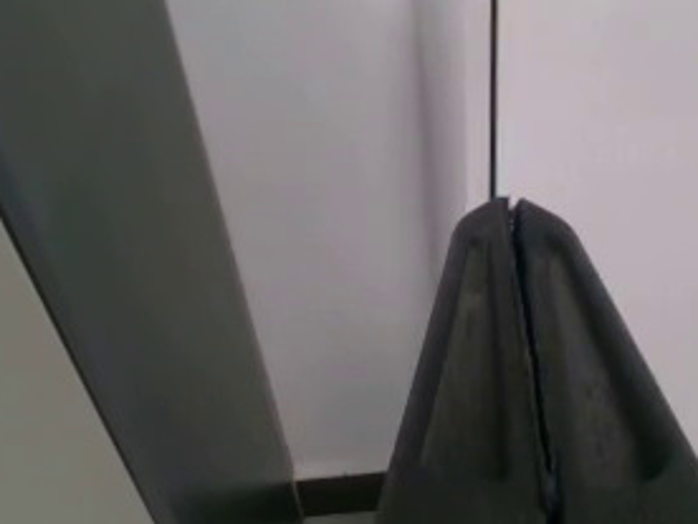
1. What distance separates the spot at (61,59) from the camera? [inches] Roughly is fine. Return JSON.
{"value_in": 12}
2. How long would a straight line from the spot at (61,59) to the spot at (668,363) be? [inches] Roughly is fine. Return JSON.
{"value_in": 10}
3. Is the spot at (132,358) further away from the camera than the spot at (178,1)? Return JSON.
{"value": false}
4. quick check: the spot at (1,135) or the spot at (668,363) closer to cam? Return JSON.
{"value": "spot at (1,135)"}
